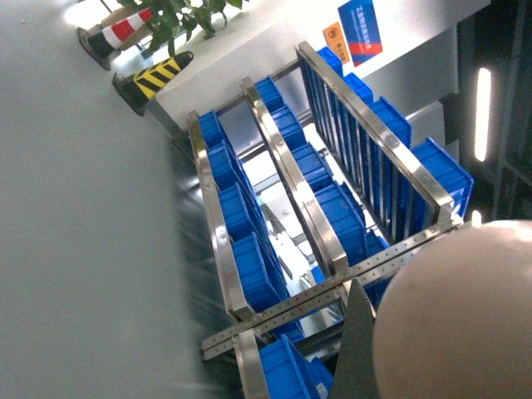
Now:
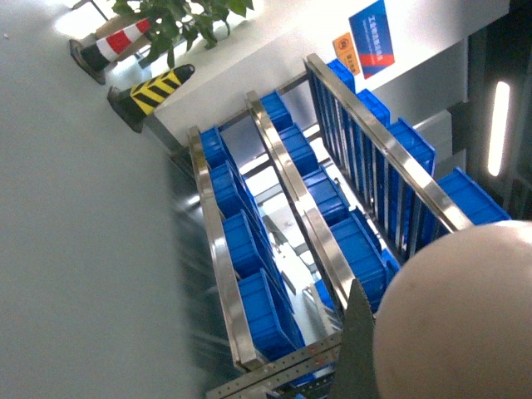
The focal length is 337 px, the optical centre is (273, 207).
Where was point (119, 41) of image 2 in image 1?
[123, 29]
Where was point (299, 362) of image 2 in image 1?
[285, 310]
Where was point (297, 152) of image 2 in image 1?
[287, 130]
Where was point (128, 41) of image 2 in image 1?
[131, 30]
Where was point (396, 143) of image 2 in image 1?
[377, 118]
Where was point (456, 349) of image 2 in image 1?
on the gripper
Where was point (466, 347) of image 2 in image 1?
on the gripper
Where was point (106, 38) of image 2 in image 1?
[111, 27]
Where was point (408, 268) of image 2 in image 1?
on the gripper
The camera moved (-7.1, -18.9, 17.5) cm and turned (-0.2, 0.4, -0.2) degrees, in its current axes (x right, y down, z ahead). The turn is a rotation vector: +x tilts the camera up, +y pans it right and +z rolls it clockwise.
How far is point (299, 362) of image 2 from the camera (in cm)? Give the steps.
In image 1: (285, 310)
Lens distortion: small
Corrected for the turn = (285, 310) rotated by (0.2, -0.4, 0.2) degrees = (282, 309)
Shift in y = 309 − 362 = -53 px
Pixels from centre = 309 − 207 = 102 px
Depth = (focal length × move down − pixels from centre × move ahead) ÷ shift = (337 × (-18.9) − 102 × 17.5) ÷ (-53) = (-6369.3 − 1785) ÷ (-53) = -8154.3 ÷ (-53) = 153.9 cm
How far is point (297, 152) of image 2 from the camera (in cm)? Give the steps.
In image 1: (287, 130)
Lens distortion: small
Corrected for the turn = (287, 130) rotated by (0.2, -0.4, 0.2) degrees = (285, 129)
Shift in y = 129 − 152 = -23 px
Pixels from centre = 129 − 207 = -78 px
Depth = (focal length × move down − pixels from centre × move ahead) ÷ shift = (337 × (-18.9) − (-78) × 17.5) ÷ (-23) = (-6369.3 − (-1365)) ÷ (-23) = -5004.3 ÷ (-23) = 217.6 cm
